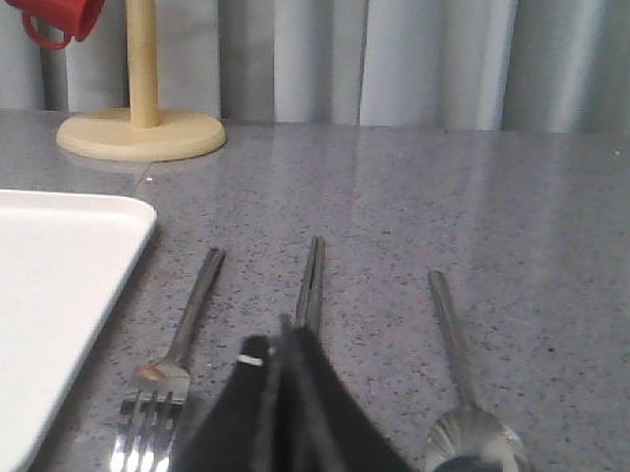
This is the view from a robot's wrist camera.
The camera's distance to the tray located at column 96, row 244 comes out to 39.7 centimeters.
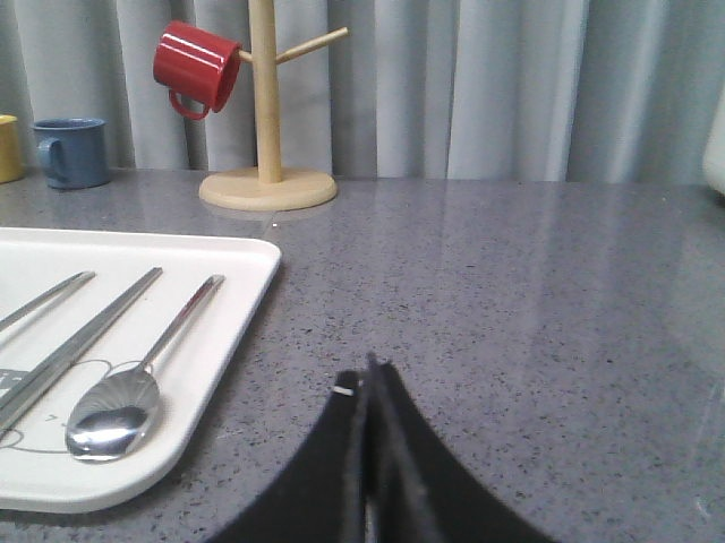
The camera's distance to the spoon located at column 125, row 402 comes out to 25.2 centimeters.
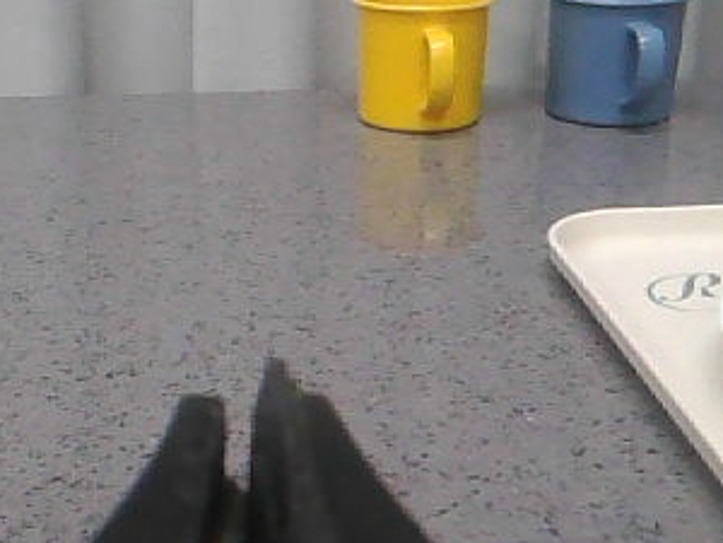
The camera's distance to the tray located at column 642, row 264 comes out to 44.8 centimeters.
